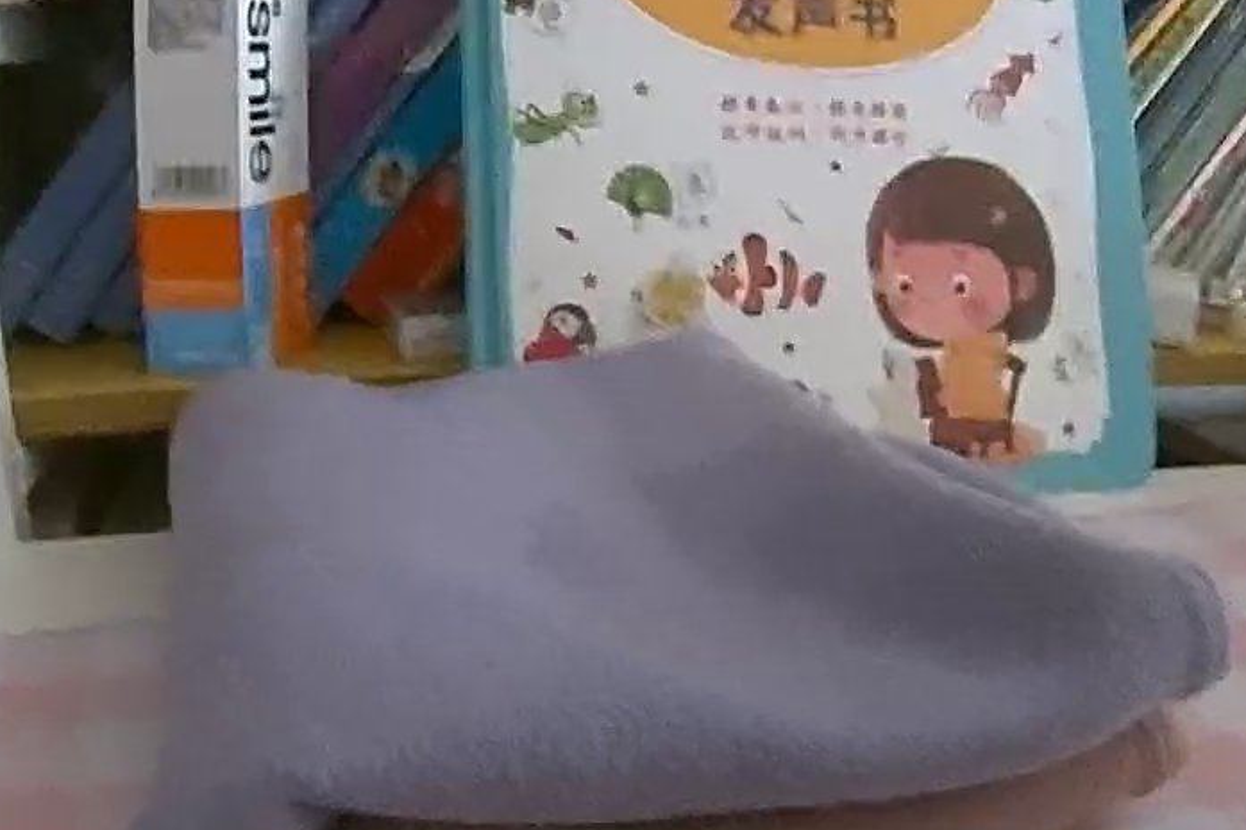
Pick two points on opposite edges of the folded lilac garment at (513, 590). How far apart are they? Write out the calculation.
Real size ~ 16.7 cm
Opposite edges: (170, 627), (1083, 531)
Apparent size = sqrt((1083 - 170)**2 + (627 - 531)**2) = 918 px
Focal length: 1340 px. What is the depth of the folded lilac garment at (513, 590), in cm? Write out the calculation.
Distance = focal length * real size / apparent size = 1340 * 16.7 / 918 = 24.4 cm
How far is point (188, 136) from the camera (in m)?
0.403
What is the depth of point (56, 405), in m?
0.418
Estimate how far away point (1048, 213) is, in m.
0.452
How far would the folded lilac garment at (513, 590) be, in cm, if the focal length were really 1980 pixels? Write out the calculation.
Distance = focal length * real size / apparent size = 1980 * 16.7 / 918 = 36.0 cm
